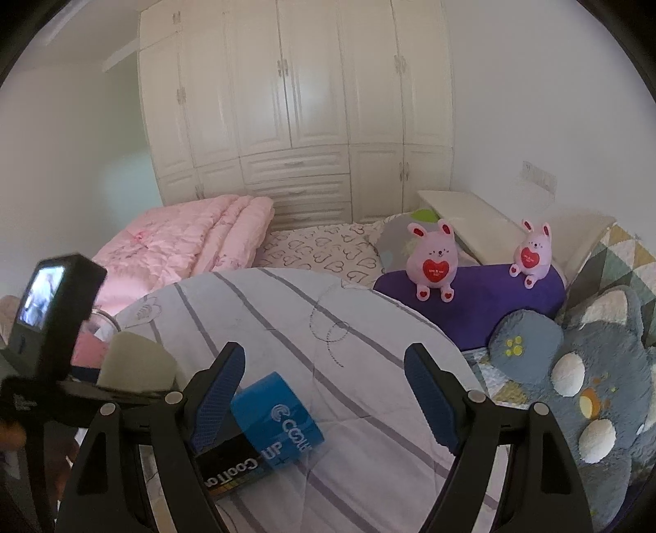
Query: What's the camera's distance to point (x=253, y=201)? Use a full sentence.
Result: In camera coordinates, point (x=253, y=201) has a depth of 1406 millimetres.
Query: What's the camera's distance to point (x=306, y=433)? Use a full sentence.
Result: In camera coordinates, point (x=306, y=433) has a depth of 142 millimetres.
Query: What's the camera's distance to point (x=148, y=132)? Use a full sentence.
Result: In camera coordinates, point (x=148, y=132) has a depth of 1431 millimetres.
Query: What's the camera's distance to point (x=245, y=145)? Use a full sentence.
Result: In camera coordinates, point (x=245, y=145) has a depth of 1589 millimetres.
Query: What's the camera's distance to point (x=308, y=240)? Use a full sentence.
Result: In camera coordinates, point (x=308, y=240) has a depth of 1389 millimetres.
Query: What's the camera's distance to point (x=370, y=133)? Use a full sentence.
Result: In camera coordinates, point (x=370, y=133) has a depth of 1531 millimetres.
